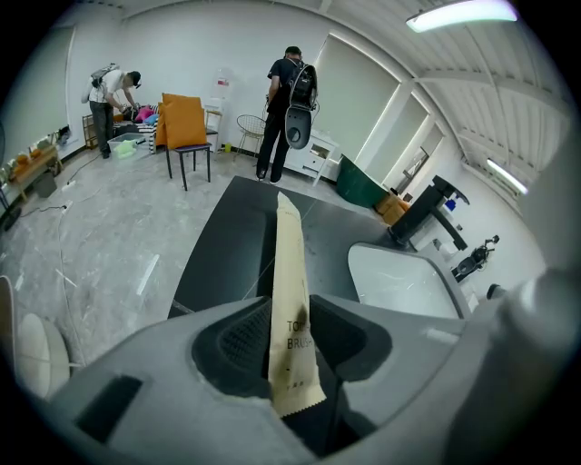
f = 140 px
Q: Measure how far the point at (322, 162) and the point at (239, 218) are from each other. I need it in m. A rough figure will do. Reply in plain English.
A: Just about 2.22 m.
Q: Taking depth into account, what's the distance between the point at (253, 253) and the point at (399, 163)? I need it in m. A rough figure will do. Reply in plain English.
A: I get 4.02 m.
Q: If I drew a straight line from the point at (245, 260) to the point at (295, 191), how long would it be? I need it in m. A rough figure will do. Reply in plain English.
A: 1.90 m or so.
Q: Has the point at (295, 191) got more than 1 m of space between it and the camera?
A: Yes
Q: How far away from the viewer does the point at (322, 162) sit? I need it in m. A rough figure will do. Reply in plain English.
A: Roughly 2.03 m.
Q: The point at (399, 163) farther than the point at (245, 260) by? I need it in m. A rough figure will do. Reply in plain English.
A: It's 2.49 m farther away.
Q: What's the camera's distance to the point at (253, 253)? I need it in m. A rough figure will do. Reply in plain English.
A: Close to 0.15 m.
